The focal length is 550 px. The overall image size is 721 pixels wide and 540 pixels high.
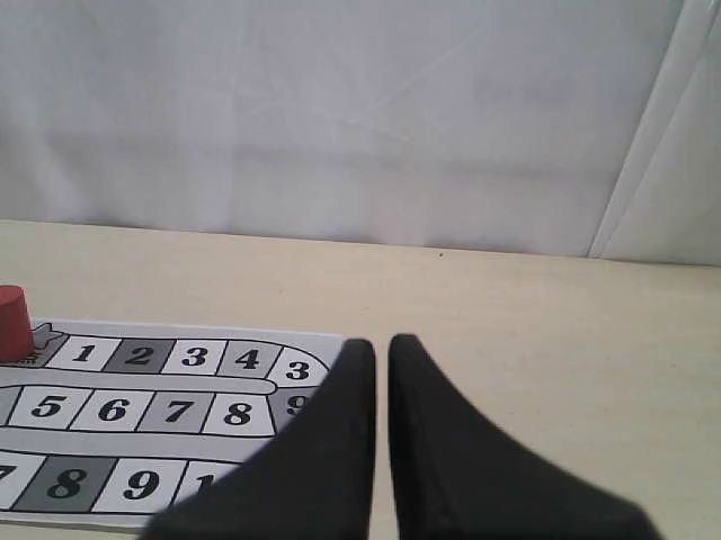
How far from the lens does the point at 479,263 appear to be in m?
0.699

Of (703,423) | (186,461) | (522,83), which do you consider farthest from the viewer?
(522,83)

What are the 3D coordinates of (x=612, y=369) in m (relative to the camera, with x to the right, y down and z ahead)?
(0.231, 0.112, 0.511)

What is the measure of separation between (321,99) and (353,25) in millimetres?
88

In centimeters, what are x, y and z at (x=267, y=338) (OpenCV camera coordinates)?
(-8.5, 8.4, 51.6)

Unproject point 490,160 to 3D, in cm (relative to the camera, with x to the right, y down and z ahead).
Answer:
(16.0, -10.6, 67.8)

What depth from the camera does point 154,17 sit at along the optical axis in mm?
612

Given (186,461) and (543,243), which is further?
(543,243)

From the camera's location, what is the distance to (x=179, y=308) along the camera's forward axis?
554mm

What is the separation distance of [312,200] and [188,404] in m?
0.337

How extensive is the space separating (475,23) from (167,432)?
0.506 meters

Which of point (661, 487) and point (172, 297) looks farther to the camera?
point (172, 297)

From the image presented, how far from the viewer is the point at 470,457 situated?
7.0cm

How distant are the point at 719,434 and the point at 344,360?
0.458m

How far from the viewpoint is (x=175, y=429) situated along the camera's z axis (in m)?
0.406

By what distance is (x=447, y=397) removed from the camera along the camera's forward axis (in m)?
0.088

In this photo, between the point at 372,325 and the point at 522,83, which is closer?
the point at 372,325

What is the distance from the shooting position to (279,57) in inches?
24.75

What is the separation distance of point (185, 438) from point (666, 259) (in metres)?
0.634

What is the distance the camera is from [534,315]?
0.589m

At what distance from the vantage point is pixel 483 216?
71.1 centimetres

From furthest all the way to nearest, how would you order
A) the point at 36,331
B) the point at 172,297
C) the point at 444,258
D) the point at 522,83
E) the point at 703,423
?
the point at 444,258 → the point at 522,83 → the point at 172,297 → the point at 36,331 → the point at 703,423

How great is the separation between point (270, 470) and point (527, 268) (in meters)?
0.666
